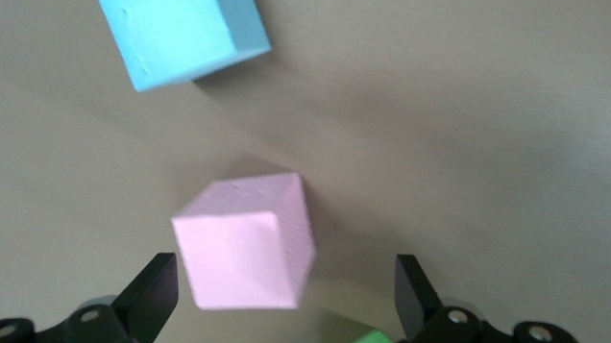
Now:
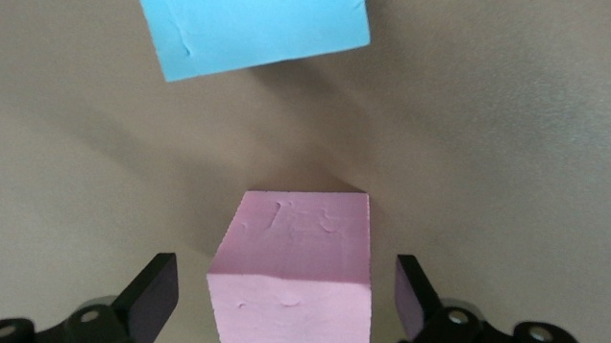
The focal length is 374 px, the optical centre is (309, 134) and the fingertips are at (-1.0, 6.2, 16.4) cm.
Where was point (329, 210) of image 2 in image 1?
[266, 184]
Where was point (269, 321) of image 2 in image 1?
[219, 255]
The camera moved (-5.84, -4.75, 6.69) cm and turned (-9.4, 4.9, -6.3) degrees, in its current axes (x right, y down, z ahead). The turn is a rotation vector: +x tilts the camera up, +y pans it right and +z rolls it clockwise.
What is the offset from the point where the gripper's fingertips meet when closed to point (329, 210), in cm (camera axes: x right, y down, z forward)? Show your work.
Match in image 1: (266, 184)
Lens distortion: small
With the camera's turn undone = (266, 184) rotated by (9.4, -4.9, 6.3) degrees = (232, 116)
Parallax in x = 232 − 329 = -97 px
Pixels from centre = 232 − 309 = -77 px
Depth = (focal length × move right − pixels from centre × move ahead) / parallax = (374 × (-5.84) − (-77) × 6.69) / (-97) = (-2184.16 − (-515.13)) / (-97) = -1669.03 / (-97) = 17.2 cm
Right of the camera = (x − centre x) × depth / focal length = (329 − 309) × 17.2 / 374 = 0.9 cm
Down from the camera = (y − centre y) × depth / focal length = (210 − 134) × 17.2 / 374 = 3.5 cm
From the fingertips = (right, down, depth) − fingertips = (0.9, 3.5, 17.2) − (-1.0, 6.2, 16.4) = (1.9, -2.7, 0.8) cm
Would the fingertips close on that exact spot? no
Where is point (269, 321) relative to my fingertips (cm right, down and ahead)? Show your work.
Match in image 1: (219, 255)
Lens distortion: small
With the camera's turn undone = (219, 255) rotated by (9.4, -4.9, 6.3) degrees = (179, 180)
Parallax in y = 180 − 321 = -141 px
Pixels from centre = 180 − 134 = 46 px
Depth = (focal length × move down − pixels from centre × move ahead) / parallax = (374 × (-4.75) − 46 × 6.69) / (-141) = (-1776.5 − 307.74) / (-141) = -2084.24 / (-141) = 14.8 cm
Right of the camera = (x − centre x) × depth / focal length = (269 − 309) × 14.8 / 374 = -1.6 cm
Down from the camera = (y − centre y) × depth / focal length = (321 − 134) × 14.8 / 374 = 7.4 cm
From the fingertips = (right, down, depth) − fingertips = (-1.6, 7.4, 14.8) − (-1.0, 6.2, 16.4) = (-0.6, 1.2, -1.6) cm
Would the fingertips close on that exact spot? maybe
